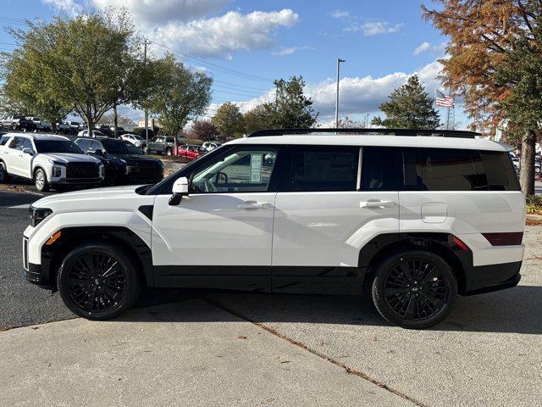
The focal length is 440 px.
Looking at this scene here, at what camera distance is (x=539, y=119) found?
41.3ft

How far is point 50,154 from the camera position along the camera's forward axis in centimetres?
1309

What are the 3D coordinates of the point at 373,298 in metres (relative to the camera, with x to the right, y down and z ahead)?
(0.95, 0.89, 4.09)

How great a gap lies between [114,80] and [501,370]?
2489 cm

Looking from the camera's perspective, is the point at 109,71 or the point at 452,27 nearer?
the point at 452,27

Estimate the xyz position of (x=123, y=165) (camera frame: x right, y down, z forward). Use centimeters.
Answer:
(-521, -133, 1543)

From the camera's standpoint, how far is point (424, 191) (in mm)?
4012

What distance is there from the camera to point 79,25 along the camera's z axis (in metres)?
23.6

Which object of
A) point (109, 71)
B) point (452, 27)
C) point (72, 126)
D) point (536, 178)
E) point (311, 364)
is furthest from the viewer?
point (72, 126)

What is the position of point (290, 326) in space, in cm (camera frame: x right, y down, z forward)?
(18, 115, 412)

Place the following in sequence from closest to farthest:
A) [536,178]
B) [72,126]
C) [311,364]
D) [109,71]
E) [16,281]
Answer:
[311,364] → [16,281] → [109,71] → [536,178] → [72,126]

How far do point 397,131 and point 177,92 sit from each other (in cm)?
3913

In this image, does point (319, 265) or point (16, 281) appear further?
point (16, 281)

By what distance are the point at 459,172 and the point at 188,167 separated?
2.53 metres

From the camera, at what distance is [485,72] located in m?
14.9

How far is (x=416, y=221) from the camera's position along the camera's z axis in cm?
396

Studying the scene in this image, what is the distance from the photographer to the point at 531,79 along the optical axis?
12508 millimetres

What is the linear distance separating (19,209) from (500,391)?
10.2 meters

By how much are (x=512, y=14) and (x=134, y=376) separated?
15083mm

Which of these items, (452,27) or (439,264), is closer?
(439,264)

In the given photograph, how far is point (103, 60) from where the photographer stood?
2392cm

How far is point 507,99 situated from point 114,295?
13.3 meters

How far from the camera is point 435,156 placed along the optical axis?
13.4 ft
